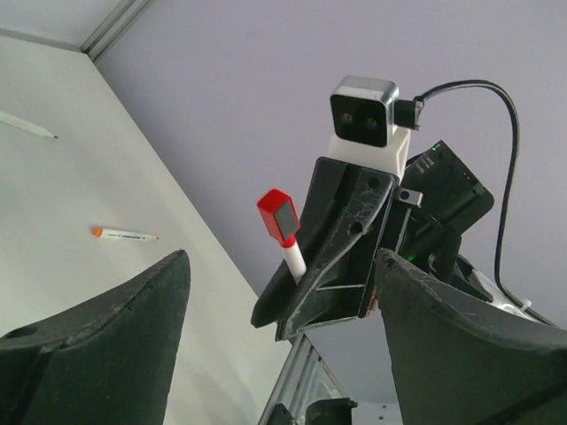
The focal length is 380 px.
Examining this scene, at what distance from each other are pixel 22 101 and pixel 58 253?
9.67 inches

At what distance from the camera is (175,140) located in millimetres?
794

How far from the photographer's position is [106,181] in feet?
1.926

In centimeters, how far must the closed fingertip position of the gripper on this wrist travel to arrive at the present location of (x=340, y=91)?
14.8

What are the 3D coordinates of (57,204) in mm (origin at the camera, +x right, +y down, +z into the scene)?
(-290, -10, 486)

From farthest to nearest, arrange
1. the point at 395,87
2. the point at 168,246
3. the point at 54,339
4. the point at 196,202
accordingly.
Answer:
1. the point at 196,202
2. the point at 168,246
3. the point at 395,87
4. the point at 54,339

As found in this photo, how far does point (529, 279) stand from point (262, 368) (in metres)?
0.503

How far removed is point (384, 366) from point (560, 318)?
1.108 ft

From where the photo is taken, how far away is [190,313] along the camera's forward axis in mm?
578

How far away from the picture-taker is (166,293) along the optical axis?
4.70 inches

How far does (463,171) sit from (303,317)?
0.181 m

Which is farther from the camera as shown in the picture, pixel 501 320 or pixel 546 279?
pixel 546 279

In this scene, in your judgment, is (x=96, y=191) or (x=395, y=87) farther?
(x=96, y=191)

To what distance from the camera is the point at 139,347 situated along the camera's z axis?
98 millimetres

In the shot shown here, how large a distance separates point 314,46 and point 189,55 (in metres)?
0.248

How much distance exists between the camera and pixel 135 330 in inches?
3.76

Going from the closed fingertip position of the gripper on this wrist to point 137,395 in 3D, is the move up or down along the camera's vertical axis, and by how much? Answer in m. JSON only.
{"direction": "down", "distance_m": 0.028}

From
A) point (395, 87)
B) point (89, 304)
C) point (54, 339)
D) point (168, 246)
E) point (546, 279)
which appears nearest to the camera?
point (54, 339)

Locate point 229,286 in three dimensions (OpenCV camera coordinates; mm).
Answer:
(-100, 136, 699)

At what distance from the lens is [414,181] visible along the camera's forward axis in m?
0.315

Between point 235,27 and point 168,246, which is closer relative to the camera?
point 168,246

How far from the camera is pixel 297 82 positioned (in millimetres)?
711

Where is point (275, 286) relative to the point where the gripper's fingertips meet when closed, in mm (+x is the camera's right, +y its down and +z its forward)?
(-4, 23, 64)

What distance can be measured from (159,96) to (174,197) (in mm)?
227

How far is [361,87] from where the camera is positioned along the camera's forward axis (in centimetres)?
25.1

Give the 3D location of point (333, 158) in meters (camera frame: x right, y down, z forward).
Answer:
(0.035, -0.037, 0.265)

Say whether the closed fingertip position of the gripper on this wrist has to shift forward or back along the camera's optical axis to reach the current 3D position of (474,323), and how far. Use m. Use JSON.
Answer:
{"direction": "back", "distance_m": 0.071}
